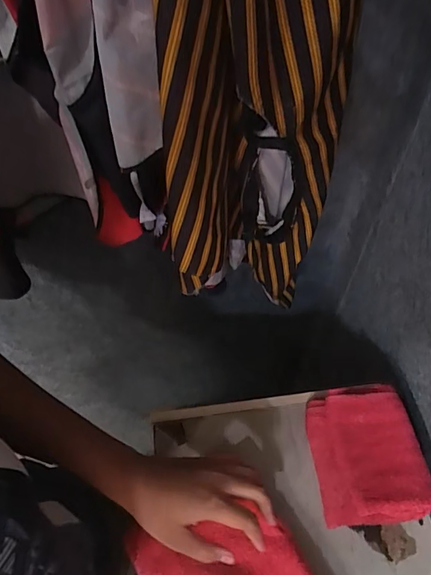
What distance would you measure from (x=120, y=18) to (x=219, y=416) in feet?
1.289

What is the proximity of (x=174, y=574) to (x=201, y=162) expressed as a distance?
37.6cm

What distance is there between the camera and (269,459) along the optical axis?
1.528 feet

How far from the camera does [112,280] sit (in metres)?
0.637

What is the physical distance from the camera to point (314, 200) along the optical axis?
1.453 feet

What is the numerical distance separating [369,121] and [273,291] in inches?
9.08

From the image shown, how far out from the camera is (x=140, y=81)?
31.1cm

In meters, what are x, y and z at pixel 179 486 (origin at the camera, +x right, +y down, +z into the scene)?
(-0.031, 0.174, 0.347)

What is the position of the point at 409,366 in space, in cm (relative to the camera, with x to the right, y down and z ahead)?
(24.9, 10.4, 51.3)

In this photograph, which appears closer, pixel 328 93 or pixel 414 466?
pixel 328 93

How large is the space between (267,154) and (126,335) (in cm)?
47.7

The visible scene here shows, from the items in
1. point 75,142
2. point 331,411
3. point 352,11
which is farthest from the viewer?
point 331,411

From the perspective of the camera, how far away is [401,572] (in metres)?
0.391

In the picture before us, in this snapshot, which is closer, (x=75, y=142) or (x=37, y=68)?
(x=37, y=68)

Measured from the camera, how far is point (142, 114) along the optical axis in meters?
0.325

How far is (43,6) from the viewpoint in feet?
0.948

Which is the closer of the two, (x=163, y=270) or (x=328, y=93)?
(x=328, y=93)

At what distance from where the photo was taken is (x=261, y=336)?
80.6 centimetres

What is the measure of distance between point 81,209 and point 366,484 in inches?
17.39

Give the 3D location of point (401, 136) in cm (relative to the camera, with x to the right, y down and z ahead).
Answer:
(22.2, -17.4, 50.5)

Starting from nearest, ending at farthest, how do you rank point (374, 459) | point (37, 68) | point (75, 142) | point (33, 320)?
point (37, 68), point (75, 142), point (374, 459), point (33, 320)

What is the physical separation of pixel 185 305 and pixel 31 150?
1.082 feet

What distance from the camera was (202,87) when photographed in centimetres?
30.0
